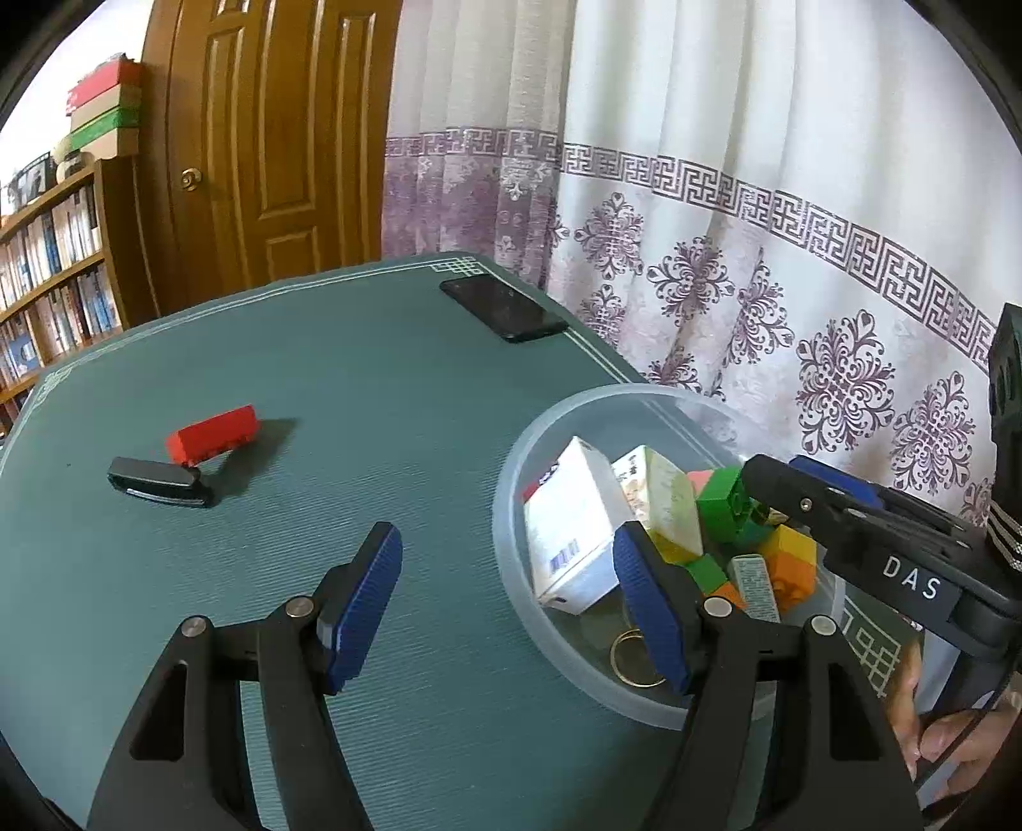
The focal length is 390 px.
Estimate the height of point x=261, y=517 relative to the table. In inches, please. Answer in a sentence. It's 0.0 inches up.
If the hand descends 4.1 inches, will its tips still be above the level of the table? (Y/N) N
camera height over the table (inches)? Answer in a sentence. It's 7.5 inches up.
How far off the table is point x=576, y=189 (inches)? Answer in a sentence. Its height is 5.1 inches.
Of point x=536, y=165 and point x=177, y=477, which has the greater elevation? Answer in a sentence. Point x=536, y=165 is higher.
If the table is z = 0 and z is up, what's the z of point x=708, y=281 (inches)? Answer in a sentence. It's 2.6 inches up.
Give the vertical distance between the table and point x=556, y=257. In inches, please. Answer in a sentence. Its height is 0.6 inches.
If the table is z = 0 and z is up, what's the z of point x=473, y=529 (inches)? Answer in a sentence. Its height is 0.0 inches.
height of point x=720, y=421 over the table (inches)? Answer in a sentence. It's 1.3 inches up.
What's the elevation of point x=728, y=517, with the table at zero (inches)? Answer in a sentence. Its height is 1.7 inches.
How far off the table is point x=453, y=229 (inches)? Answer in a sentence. Its height is 1.4 inches.
